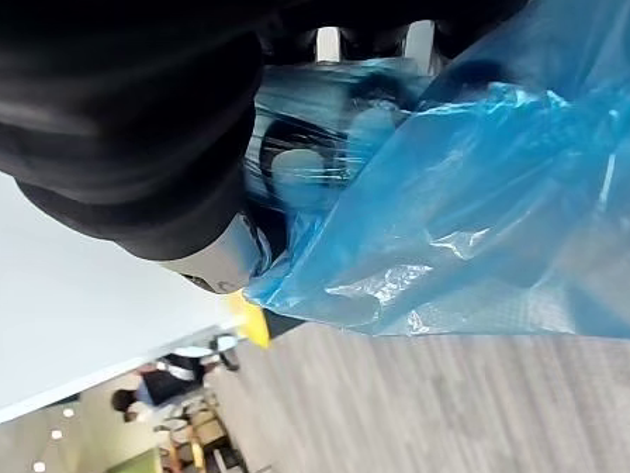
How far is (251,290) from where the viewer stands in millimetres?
116

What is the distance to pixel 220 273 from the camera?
0.100m

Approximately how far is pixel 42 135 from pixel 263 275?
0.218ft

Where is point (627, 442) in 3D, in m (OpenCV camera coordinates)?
(0.548, 0.362, 0.769)

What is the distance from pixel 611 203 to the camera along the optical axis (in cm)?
6.2

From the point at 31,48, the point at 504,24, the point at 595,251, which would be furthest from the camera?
the point at 504,24

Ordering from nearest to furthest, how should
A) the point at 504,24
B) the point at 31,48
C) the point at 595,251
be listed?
1. the point at 31,48
2. the point at 595,251
3. the point at 504,24

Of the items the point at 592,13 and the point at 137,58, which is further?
the point at 592,13

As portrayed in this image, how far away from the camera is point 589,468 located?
85.6 cm

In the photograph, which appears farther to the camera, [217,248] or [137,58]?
[217,248]

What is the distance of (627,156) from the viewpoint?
8.0 centimetres

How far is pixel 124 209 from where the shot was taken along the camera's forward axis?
0.219 ft

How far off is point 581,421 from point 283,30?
0.988m

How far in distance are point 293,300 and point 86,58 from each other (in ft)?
0.250

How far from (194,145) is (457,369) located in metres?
1.149

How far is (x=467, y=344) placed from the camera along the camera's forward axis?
1.027 m

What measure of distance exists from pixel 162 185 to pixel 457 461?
141.2cm

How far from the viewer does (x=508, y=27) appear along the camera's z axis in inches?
3.34

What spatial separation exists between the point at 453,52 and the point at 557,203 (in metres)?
0.039

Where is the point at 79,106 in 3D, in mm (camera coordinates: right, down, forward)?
(-27, -15, 47)

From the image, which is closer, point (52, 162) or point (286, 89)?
point (52, 162)

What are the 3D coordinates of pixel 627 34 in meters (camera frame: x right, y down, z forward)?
(0.056, -0.036, 0.079)

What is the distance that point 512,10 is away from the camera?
3.20 inches
